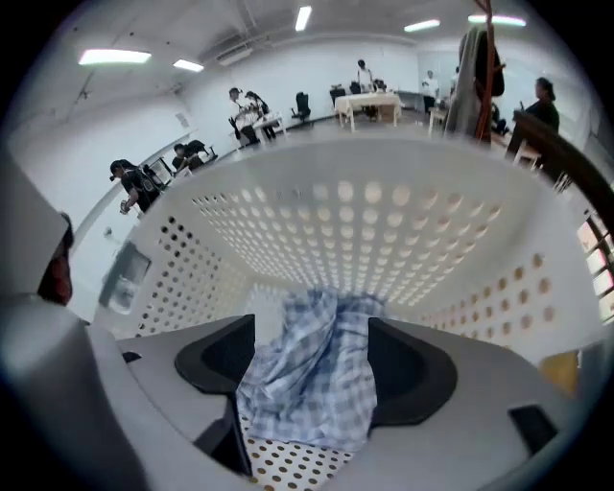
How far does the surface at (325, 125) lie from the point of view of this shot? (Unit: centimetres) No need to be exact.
353 centimetres.

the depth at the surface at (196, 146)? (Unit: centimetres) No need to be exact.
281 centimetres.

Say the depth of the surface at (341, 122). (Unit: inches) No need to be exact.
119 inches.

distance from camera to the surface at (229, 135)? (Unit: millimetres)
3725 millimetres.

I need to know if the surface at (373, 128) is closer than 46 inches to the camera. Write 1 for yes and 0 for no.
0

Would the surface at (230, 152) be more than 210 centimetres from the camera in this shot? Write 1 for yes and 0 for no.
1

